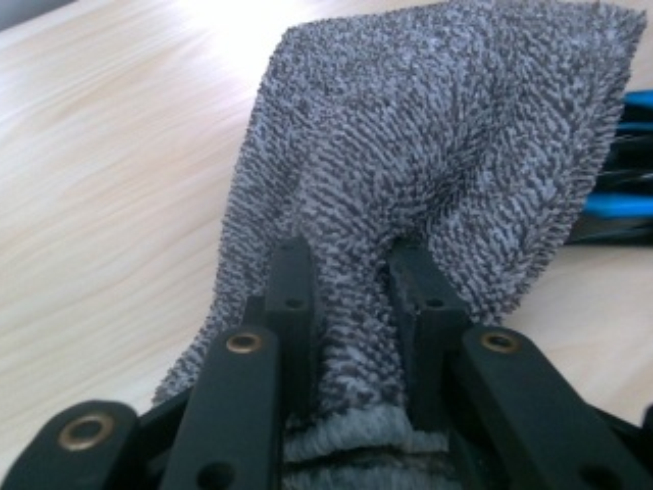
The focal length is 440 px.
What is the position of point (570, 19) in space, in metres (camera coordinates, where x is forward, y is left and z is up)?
(0.110, -0.059, 0.054)

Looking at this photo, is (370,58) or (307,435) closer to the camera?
(307,435)

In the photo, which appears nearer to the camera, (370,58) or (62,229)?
(370,58)

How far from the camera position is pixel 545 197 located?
0.325 feet

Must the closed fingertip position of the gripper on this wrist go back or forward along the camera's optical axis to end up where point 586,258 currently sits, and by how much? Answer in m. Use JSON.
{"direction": "forward", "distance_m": 0.069}

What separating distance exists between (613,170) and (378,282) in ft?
0.429

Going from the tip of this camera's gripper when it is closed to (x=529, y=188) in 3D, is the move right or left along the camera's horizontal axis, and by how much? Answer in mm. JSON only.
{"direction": "right", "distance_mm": 41}

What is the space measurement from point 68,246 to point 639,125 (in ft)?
0.828

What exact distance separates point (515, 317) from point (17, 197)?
0.244 meters

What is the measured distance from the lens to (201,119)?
0.237 meters

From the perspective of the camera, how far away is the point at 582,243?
0.605ft

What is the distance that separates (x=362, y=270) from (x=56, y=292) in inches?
6.43

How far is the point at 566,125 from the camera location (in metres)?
0.100

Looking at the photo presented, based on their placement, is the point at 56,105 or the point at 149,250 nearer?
the point at 149,250

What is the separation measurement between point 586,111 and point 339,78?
57mm

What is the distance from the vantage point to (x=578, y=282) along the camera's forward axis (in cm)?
17.8

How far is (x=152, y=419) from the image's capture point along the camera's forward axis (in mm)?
65

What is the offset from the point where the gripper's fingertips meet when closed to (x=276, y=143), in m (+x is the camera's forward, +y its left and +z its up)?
(0.000, 0.016, 0.034)

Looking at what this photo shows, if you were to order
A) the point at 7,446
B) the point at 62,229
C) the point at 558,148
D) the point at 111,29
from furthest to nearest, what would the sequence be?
the point at 111,29, the point at 62,229, the point at 7,446, the point at 558,148

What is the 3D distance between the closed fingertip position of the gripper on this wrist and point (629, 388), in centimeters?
11.8

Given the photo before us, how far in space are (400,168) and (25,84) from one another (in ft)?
0.908

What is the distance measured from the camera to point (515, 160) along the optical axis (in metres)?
0.102

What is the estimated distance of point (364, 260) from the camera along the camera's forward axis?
0.094 meters

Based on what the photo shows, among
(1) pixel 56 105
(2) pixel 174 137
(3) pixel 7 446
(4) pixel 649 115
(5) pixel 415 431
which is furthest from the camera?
(1) pixel 56 105

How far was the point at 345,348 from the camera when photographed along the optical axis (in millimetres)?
83

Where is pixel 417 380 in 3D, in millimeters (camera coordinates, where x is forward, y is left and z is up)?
(77, -16, -23)

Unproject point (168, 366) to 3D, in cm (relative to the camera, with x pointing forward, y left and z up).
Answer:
(17.2, 6.3, -4.8)
